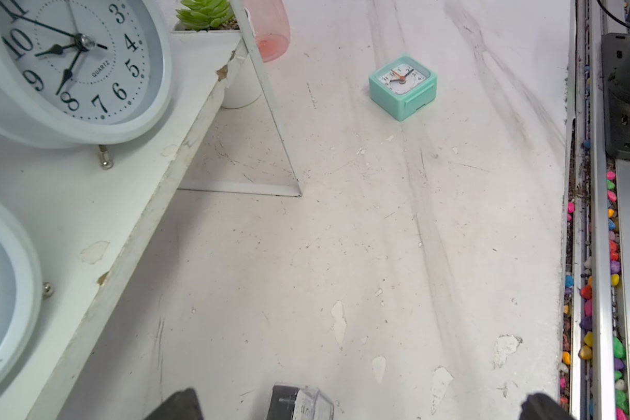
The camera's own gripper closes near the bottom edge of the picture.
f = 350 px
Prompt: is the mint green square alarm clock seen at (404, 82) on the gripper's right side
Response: yes

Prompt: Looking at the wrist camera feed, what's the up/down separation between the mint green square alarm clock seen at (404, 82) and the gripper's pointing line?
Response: Go 3.3 centimetres up.

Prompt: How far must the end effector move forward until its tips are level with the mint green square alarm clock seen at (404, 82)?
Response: 37.2 centimetres from the fingertips.

